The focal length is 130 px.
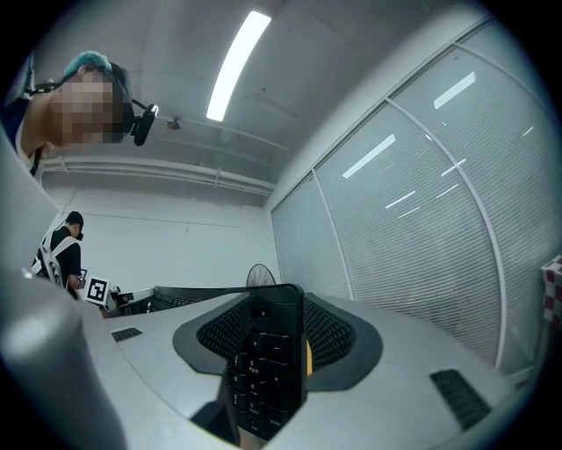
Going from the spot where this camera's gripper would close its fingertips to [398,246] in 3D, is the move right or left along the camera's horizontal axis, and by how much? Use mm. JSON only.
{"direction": "right", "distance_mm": 567}

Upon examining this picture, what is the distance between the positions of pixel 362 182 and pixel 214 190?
1.618 meters

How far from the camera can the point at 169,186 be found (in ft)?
4.040

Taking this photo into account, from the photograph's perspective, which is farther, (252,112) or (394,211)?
(252,112)

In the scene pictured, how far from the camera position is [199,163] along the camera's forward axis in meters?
1.496

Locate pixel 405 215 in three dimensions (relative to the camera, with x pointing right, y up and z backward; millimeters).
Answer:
(582, 44, -489)

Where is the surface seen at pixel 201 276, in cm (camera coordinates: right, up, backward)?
(-84.7, -54.6, -123.7)

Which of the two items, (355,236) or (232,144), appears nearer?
(355,236)

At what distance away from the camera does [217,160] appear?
1676 mm

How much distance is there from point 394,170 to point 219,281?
1.723 metres

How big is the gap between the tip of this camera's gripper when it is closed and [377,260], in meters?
0.692

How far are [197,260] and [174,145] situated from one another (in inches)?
57.44

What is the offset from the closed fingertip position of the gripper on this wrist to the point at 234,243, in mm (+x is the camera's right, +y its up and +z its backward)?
(-552, -164, -1435)

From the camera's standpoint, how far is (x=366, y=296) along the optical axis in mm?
610

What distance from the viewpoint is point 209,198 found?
4.976 feet

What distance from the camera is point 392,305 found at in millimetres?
496

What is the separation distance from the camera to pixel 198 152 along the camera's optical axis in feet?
4.870

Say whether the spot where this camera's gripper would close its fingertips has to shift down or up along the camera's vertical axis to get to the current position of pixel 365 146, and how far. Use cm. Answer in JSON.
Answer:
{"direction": "up", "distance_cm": 51.5}

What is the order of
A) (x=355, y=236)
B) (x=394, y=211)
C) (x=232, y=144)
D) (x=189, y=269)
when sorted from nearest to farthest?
1. (x=394, y=211)
2. (x=355, y=236)
3. (x=189, y=269)
4. (x=232, y=144)

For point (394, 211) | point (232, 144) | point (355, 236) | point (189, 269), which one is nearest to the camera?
point (394, 211)

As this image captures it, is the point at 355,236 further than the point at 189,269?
No

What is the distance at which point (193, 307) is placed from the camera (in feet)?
0.216

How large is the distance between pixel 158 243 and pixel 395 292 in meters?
1.913

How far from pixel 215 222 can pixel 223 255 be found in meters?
0.397

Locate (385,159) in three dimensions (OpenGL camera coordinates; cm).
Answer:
(53.4, 33.5, -53.4)

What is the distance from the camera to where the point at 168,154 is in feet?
3.939

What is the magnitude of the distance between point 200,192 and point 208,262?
0.838 metres
